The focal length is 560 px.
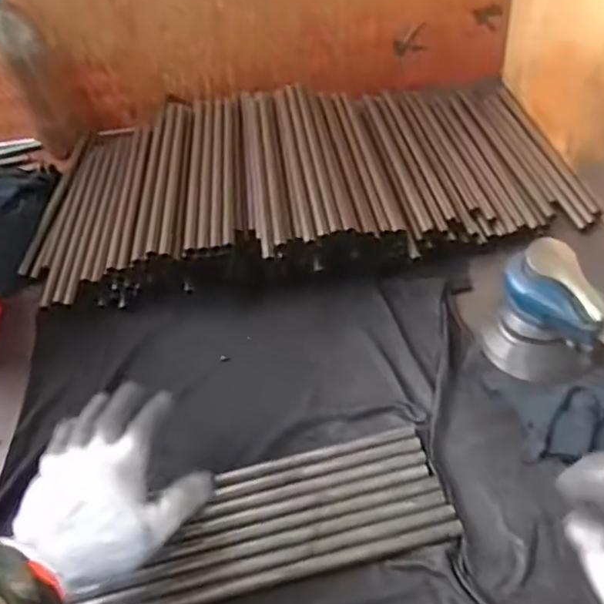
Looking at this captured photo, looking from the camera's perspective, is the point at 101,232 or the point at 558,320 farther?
the point at 101,232

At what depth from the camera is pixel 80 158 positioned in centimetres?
95.5

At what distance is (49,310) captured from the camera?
0.689 metres

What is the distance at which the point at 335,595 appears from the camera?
436 millimetres

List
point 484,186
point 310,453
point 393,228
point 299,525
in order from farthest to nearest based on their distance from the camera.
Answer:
point 484,186 > point 393,228 > point 310,453 > point 299,525

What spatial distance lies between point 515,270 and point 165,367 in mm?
371

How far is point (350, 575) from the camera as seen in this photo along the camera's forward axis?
443mm

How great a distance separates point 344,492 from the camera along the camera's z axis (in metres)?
0.489

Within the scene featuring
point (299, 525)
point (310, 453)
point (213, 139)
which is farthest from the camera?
point (213, 139)

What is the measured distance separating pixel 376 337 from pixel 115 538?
1.105 ft

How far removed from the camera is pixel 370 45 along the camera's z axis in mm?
957

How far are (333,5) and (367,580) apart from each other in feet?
2.718

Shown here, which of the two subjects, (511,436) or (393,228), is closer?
(511,436)

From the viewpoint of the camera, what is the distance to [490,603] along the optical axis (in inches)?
16.10

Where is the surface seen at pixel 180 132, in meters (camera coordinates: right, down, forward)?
(-0.171, -0.241, 0.845)

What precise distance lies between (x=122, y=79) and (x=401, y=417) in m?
0.773

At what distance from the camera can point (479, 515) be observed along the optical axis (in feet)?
1.504

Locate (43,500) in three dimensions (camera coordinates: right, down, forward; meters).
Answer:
(-0.185, 0.144, 0.412)

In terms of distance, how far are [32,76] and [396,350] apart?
2.417 ft

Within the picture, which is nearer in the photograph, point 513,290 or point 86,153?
point 513,290

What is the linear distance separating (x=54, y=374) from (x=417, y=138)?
0.572 m

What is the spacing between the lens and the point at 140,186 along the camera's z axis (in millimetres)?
796

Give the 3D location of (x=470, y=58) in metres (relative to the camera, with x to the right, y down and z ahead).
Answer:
(0.286, -0.408, 0.963)
